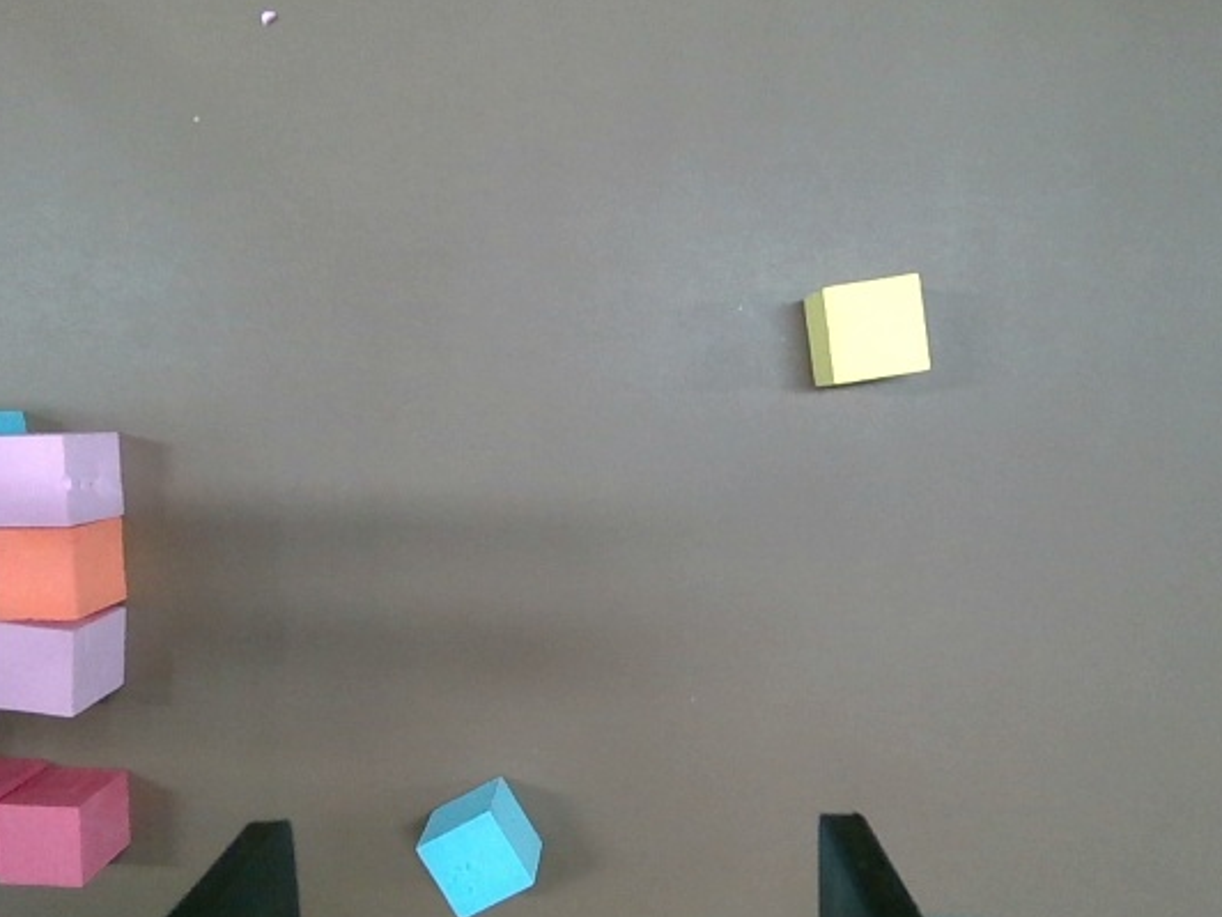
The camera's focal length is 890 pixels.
Query: If this photo were rotated 180 degrees, which would then sit nearer the bottom edge, the yellow cube at column 867, row 327 or the pink block at column 65, row 823?
Result: The yellow cube.
Query: Which word wrongly describes where the orange block at column 49, row 571 is relative to the yellow cube at column 867, row 327, right or left?
Result: Right.
Query: If the gripper were lined up over the pink block at column 65, row 823 but meant to reach the light blue cube at column 478, row 846, which way should it shift in the image, left or right?
Result: Right.
Query: Does hugging the left side of the frame give less or more clearance from the pink block at column 65, row 823 than hugging the right side?
Result: Less.
Query: Starting at the light blue cube at column 478, row 846 and applying the offset to the orange block at column 49, row 571 twice, on which side of the orange block at column 49, row 571 do you land, left or right?
Result: Left.
Query: Measured horizontally, which side edge of the photo is a longer distance from the yellow cube at column 867, row 327: left or right?
Result: Left.
